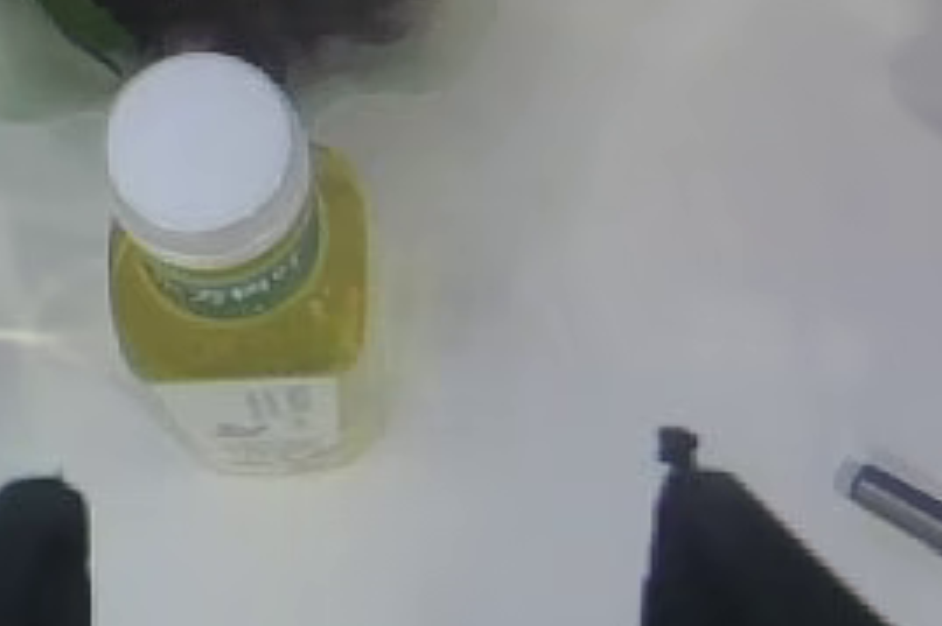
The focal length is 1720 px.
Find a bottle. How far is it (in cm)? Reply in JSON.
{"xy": [239, 222], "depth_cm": 32.9}
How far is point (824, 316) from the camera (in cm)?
52.0
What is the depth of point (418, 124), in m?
0.55
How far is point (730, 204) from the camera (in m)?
0.53
